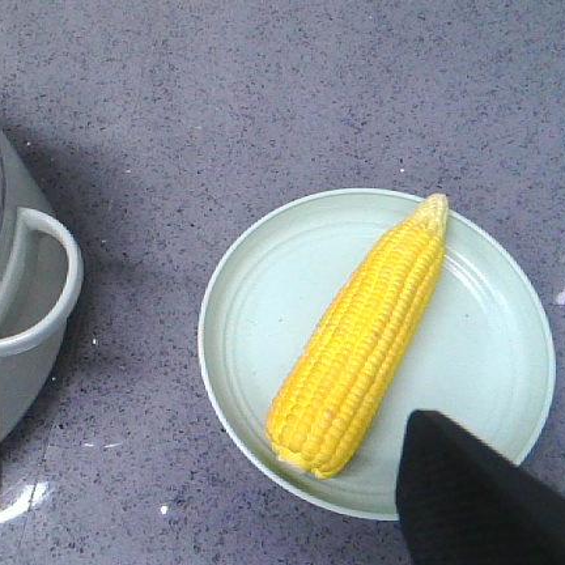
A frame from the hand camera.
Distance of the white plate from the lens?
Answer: 38.5 cm
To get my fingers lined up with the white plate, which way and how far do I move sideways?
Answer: 16.1 cm to the right
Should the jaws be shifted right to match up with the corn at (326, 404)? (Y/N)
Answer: Y
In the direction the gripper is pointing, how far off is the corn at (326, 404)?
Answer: 19.2 cm
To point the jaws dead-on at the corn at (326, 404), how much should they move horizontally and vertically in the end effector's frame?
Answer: 6.4 cm to the right, 10.4 cm down
